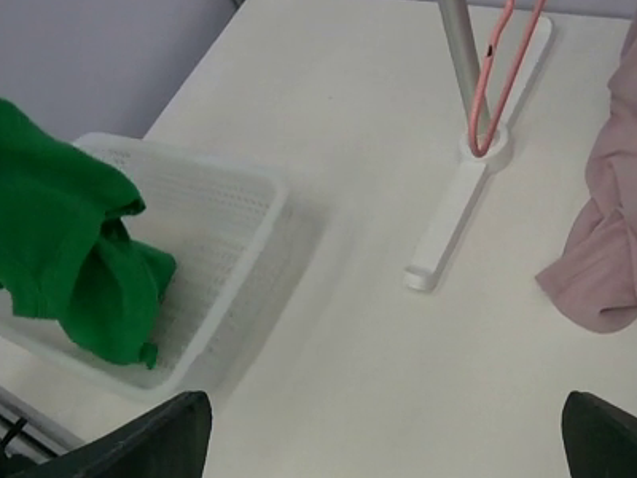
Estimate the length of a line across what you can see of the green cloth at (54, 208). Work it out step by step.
Real span ≈ 15.3 cm
Edge pixels: (14, 310), (79, 149)
Apparent span = √((79 - 14)² + (310 - 149)²) = 174 px
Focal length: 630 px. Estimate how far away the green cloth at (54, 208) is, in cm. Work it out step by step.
Distance = focal length · real span / apparent span = 630 · 15.3 / 174 = 55.4 cm
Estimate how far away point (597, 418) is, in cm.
12.7
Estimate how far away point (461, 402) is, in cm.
57.6
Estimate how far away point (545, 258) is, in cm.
61.4
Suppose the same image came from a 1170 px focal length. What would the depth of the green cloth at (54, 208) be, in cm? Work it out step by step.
Distance = focal length · real span / apparent span = 1170 · 15.3 / 174 = 102.9 cm
